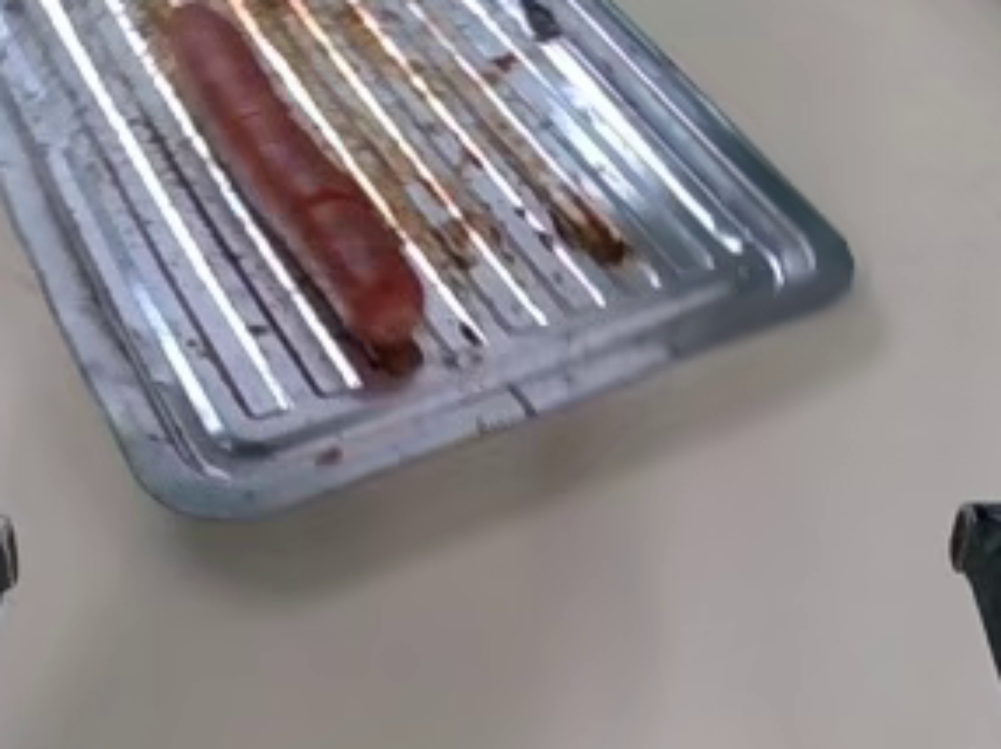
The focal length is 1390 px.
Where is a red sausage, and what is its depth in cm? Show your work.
Location: (309, 201)
Endpoints: (252, 205), (321, 152)
Size in pixels = √((321 − 252)² + (205 − 152)²) = 87 px
Physical size ≈ 1.7 cm
Depth = focal length × physical size ÷ size in pixels = 1390 × 1.7 ÷ 87 = 27.2 cm
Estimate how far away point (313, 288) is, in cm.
25.9
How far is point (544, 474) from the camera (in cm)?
25.2
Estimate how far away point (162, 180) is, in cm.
27.1
